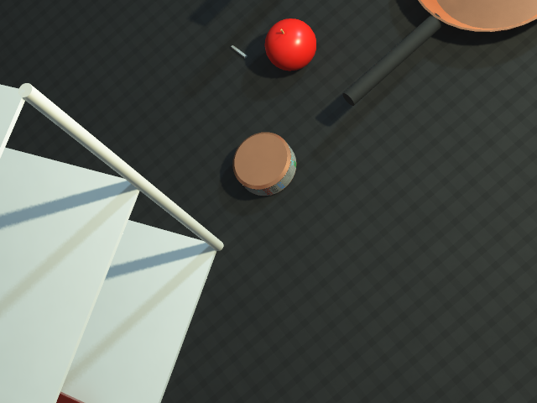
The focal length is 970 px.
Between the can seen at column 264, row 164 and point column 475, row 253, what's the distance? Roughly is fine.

About 0.3 m

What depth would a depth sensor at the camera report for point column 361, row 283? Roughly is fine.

About 1.3 m

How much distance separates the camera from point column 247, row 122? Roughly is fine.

About 1.4 m

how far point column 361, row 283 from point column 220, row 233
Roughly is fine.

About 0.2 m

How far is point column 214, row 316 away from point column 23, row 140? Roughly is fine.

About 0.4 m

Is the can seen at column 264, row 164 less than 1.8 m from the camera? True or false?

True

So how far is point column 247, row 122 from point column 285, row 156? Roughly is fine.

About 0.1 m

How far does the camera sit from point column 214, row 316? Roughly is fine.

About 1.3 m

